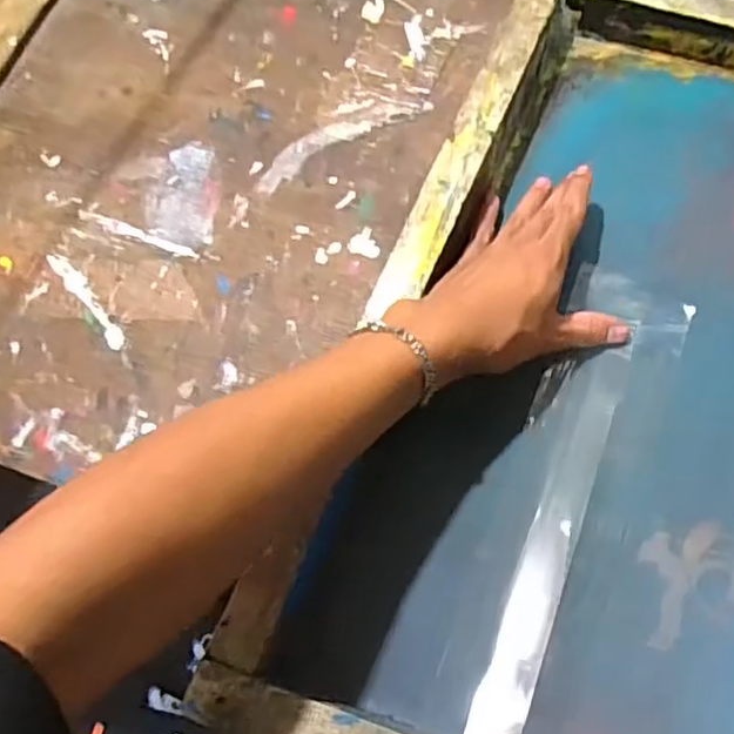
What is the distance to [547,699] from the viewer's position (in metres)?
0.358

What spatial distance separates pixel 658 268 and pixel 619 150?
97mm

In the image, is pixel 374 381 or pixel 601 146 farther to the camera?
pixel 601 146

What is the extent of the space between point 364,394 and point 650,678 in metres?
0.213

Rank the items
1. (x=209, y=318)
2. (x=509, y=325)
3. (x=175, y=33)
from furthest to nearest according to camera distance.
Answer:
(x=175, y=33)
(x=209, y=318)
(x=509, y=325)

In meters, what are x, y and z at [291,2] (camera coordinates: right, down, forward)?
(-0.050, -0.273, 0.623)

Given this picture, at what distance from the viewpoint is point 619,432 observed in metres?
0.425

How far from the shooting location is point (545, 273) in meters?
0.422

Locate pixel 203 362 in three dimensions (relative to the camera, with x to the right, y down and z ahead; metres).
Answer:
(-0.100, 0.000, 0.500)

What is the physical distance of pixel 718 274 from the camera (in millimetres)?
460

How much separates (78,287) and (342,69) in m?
0.247

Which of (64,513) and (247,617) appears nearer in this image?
(64,513)

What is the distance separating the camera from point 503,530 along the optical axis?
15.15 inches

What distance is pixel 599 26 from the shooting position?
0.554 meters

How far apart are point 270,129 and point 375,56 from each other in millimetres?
98

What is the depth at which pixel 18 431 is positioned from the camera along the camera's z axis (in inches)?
19.82

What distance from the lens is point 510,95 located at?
50.7 centimetres

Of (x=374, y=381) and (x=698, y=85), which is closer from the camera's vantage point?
(x=374, y=381)

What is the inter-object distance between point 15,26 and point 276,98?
0.221 m

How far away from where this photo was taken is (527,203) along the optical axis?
496 millimetres

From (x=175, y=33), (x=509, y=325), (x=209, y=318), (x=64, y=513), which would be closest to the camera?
(x=64, y=513)

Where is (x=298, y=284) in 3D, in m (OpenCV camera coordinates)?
(-0.041, -0.051, 0.516)

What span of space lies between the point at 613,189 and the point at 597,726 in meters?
0.348
